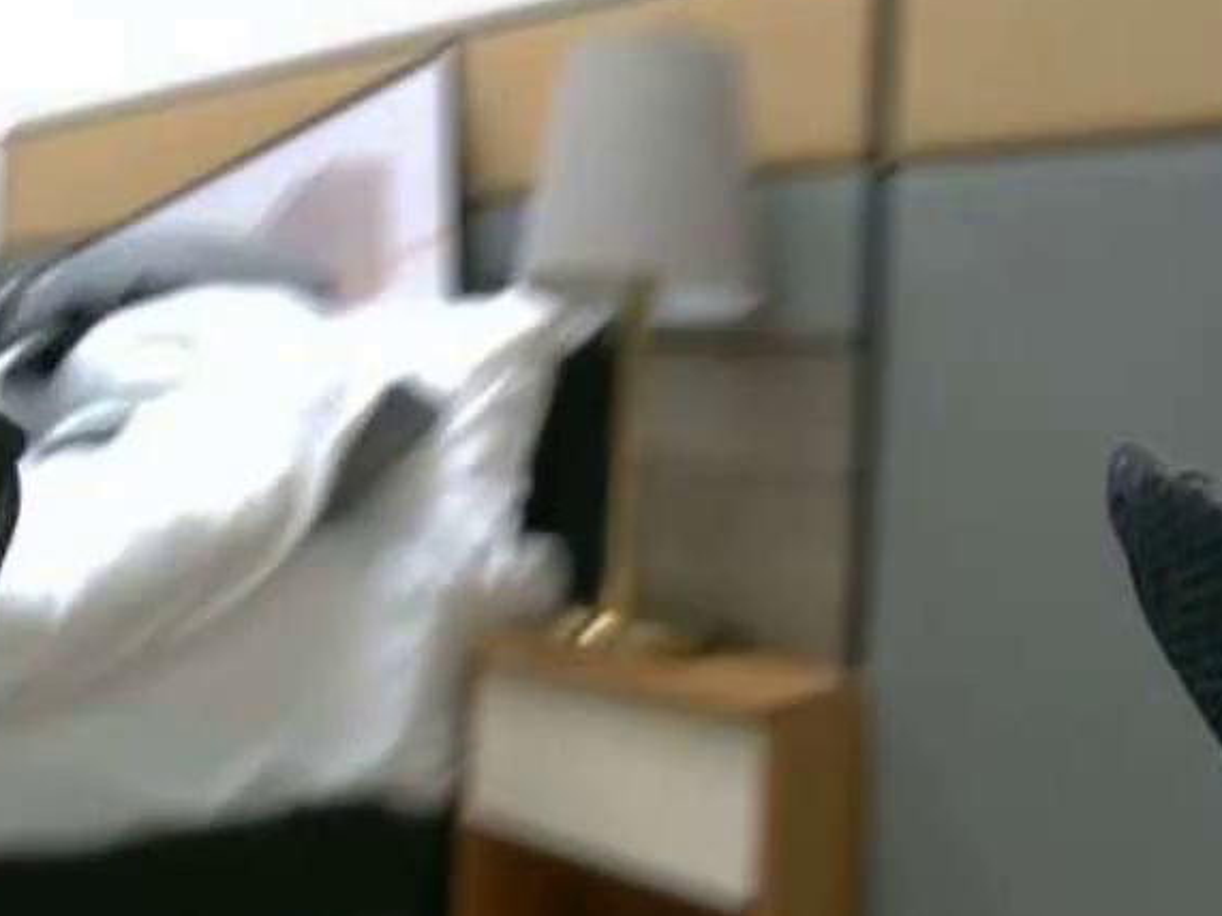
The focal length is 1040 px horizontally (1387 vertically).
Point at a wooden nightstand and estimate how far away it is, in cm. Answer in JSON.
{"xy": [658, 835], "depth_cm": 108.8}
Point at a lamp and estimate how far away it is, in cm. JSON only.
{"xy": [645, 208], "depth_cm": 118.9}
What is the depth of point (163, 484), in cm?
94.0
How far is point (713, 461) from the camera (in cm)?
138.7
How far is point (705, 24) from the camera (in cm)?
141.7
